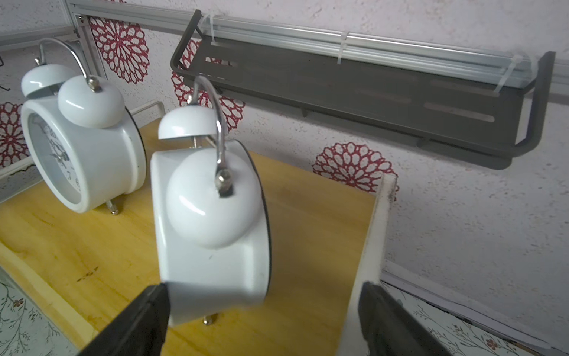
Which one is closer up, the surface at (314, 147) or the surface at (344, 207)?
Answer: the surface at (344, 207)
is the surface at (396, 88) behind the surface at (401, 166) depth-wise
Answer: no
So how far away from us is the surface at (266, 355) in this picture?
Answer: approx. 5.5 inches
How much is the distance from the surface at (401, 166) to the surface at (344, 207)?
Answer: approx. 11.6 inches
